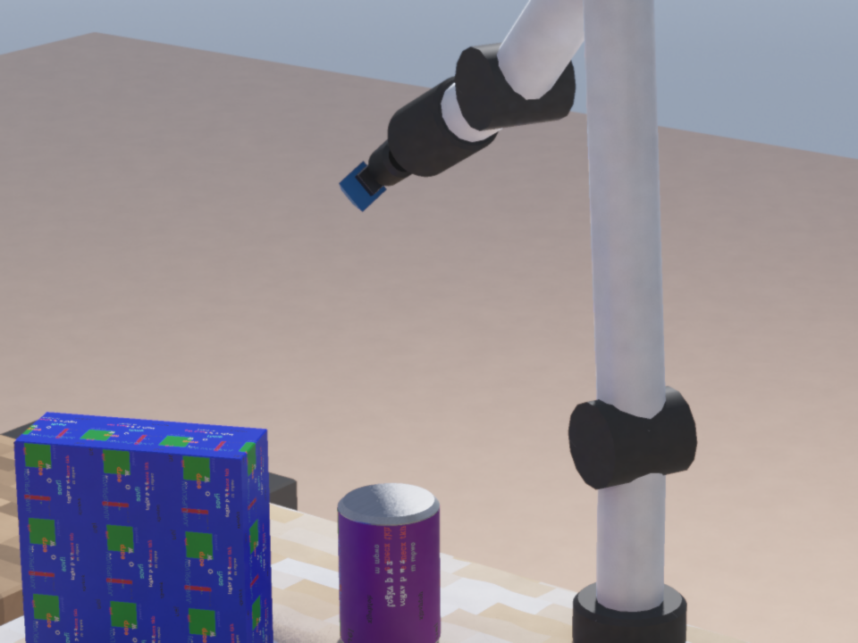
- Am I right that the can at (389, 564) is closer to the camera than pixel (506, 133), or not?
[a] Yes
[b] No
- [a]
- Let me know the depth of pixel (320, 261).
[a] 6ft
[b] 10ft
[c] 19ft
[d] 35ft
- [c]
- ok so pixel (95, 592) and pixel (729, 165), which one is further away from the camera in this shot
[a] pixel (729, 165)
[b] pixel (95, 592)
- [a]
